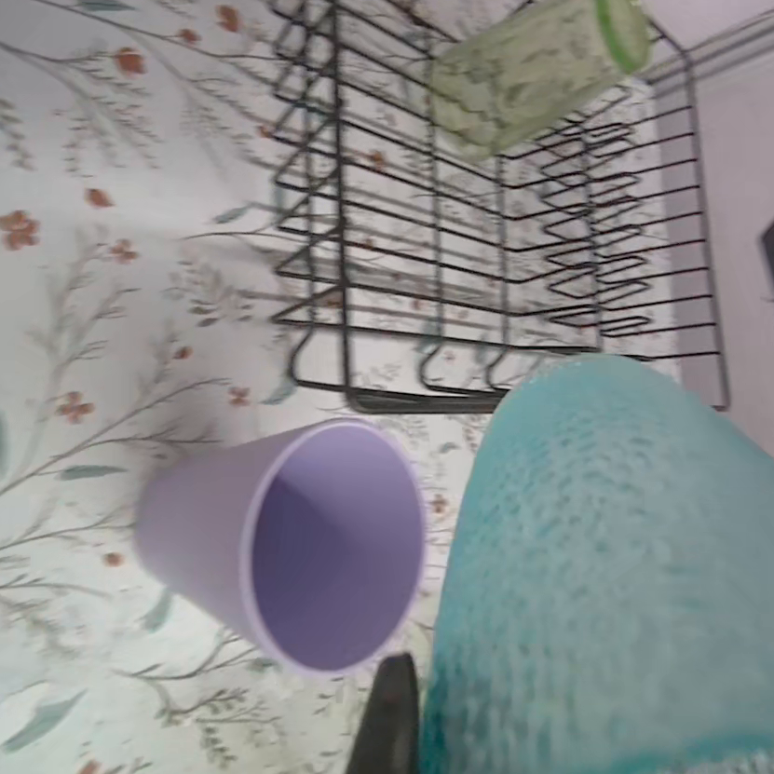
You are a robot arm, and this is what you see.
Q1. Would it be a mistake to describe the translucent light-blue textured cup as being to the right of the lilac tumbler at x=278, y=526 in this photo?
A1. No

Q2. By the rule that equal-sized things look smaller with distance, which of two equal-sized objects at these positions would seem smallest, the translucent light-blue textured cup or the lilac tumbler at x=278, y=526?
A2. The lilac tumbler

Q3. To stop the lilac tumbler at x=278, y=526 from being pushed sideways into the translucent light-blue textured cup, which side of the lilac tumbler at x=278, y=526 should a stopper go on, right or left, as the camera sees it?
A3. Right

Q4. If this image were displayed normally, would the green tumbler at x=544, y=61 show up on the right or left half?
A4. Right

Q5. For which would a laser rangefinder at the camera measure a longer light flight time: the green tumbler at x=544, y=61 or the translucent light-blue textured cup?
A5. The green tumbler

